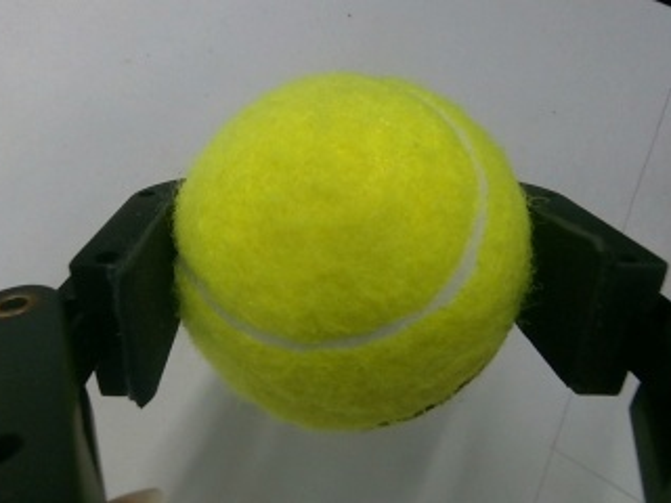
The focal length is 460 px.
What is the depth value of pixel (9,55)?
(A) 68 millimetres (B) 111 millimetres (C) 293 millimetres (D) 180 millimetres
(D)

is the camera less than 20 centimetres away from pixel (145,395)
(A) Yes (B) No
(A)

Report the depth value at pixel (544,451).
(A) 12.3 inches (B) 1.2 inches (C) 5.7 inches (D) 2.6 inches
(C)

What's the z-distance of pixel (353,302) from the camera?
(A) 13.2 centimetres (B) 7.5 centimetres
(B)

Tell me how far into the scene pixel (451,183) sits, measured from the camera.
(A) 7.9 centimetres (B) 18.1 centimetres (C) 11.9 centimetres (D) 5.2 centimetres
(A)

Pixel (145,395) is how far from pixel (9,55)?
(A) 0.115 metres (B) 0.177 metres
(B)

